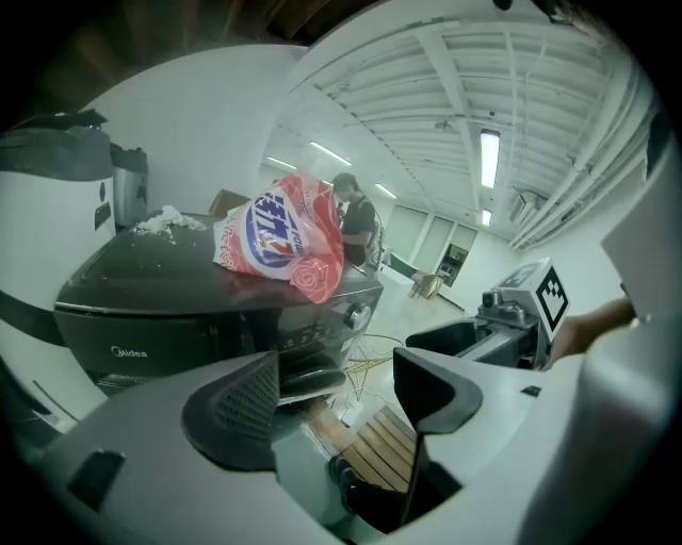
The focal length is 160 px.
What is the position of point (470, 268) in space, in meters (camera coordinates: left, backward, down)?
(-3.777, -3.794, -0.131)

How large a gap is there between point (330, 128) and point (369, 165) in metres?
1.461

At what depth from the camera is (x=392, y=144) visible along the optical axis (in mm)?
2268

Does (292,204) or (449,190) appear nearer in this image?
(292,204)

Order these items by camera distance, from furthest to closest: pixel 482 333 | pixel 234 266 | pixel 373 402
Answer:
pixel 373 402 > pixel 234 266 > pixel 482 333

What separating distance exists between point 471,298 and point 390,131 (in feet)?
14.642

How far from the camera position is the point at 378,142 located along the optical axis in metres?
2.330

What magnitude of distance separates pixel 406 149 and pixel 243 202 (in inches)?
112.14

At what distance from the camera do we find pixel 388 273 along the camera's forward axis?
302.9 cm

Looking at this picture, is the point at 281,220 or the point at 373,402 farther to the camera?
the point at 373,402

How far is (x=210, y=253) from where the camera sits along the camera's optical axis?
0.244 m

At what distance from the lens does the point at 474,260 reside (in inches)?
145.75

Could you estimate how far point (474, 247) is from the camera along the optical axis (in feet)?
12.195

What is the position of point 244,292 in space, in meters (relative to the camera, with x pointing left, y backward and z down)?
(0.121, -0.194, 0.025)

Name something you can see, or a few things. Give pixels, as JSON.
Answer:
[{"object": "white beamed ceiling", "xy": [425, 92]}]

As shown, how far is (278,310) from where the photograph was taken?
0.199 meters

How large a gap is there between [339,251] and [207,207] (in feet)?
4.655

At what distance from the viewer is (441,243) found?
4427mm
